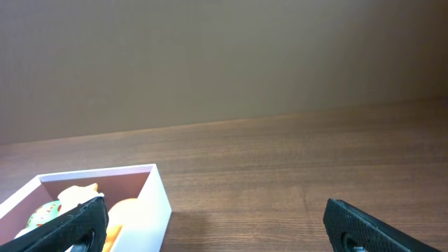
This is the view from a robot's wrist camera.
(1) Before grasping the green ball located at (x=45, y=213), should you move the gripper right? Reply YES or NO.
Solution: NO.
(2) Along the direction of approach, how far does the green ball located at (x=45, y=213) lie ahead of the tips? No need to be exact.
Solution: Approx. 15 cm.
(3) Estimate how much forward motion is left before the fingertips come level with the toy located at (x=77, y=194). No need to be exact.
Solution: Approx. 15 cm.
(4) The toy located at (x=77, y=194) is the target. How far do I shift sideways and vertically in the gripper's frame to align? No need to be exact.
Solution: Left 18 cm and down 13 cm.
